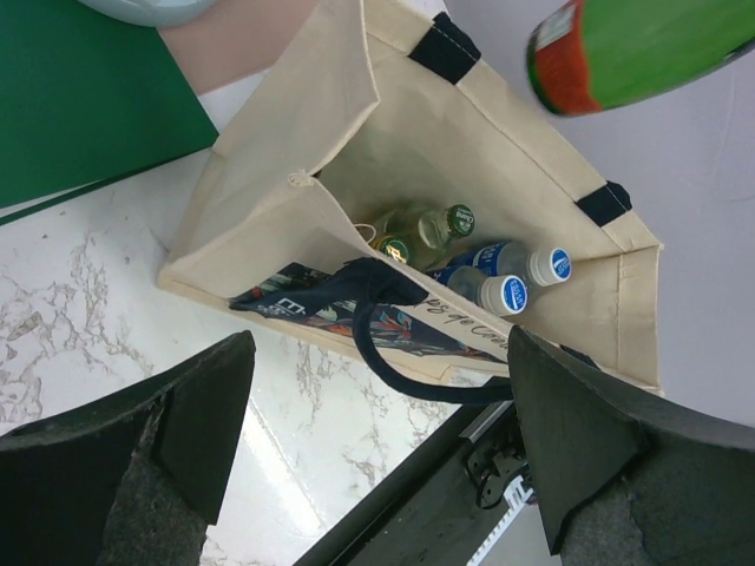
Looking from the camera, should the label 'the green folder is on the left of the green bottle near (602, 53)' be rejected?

no

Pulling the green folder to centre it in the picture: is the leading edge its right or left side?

right

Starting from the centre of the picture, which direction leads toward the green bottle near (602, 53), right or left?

right

